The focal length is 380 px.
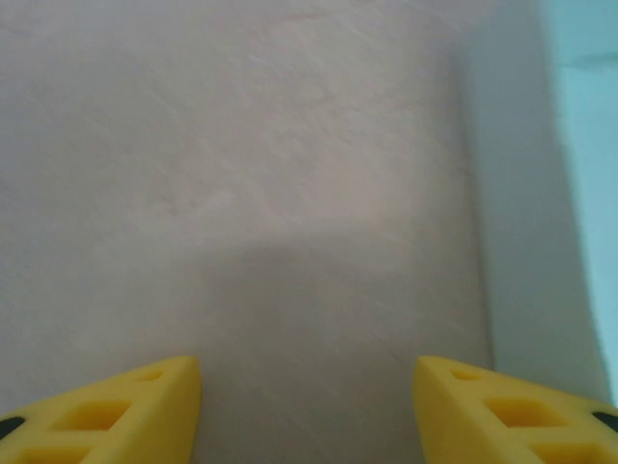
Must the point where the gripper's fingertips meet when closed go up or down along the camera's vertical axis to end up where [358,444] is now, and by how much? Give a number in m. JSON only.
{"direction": "down", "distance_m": 0.019}

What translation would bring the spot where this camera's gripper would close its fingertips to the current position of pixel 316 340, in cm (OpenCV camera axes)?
(0.3, -0.7, 0.6)

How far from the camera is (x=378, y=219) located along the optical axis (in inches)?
4.14

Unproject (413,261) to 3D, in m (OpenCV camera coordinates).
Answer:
(0.030, 0.008, 0.105)

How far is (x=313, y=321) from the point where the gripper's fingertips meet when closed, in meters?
0.014

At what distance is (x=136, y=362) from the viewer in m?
0.093

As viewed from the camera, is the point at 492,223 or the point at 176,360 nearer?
the point at 176,360

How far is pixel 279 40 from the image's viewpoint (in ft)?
0.359

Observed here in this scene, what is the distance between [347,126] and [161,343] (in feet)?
0.251

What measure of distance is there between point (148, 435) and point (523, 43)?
14.3 centimetres

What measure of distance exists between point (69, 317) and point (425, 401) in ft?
0.288

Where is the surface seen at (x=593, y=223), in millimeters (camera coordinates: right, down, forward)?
(78, -3, 101)

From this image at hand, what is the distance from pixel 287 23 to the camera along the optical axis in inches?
4.35

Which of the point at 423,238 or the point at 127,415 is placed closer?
the point at 127,415

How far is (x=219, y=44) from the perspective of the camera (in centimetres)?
10.7

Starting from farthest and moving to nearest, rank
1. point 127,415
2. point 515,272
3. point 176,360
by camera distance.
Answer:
point 515,272 → point 176,360 → point 127,415

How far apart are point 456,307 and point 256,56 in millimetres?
90

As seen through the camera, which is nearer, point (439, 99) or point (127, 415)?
point (127, 415)

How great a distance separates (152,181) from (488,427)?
0.301 ft

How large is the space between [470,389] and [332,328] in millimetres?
37

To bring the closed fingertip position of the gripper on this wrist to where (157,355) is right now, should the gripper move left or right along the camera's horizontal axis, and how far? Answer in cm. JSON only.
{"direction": "left", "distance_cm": 3.7}

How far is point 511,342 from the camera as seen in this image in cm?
10.1

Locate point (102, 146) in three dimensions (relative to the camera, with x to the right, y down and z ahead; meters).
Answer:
(-0.053, -0.023, 0.100)

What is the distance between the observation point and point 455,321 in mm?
103

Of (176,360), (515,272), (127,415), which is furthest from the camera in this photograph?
(515,272)

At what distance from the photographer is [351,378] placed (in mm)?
98

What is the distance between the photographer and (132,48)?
0.342ft
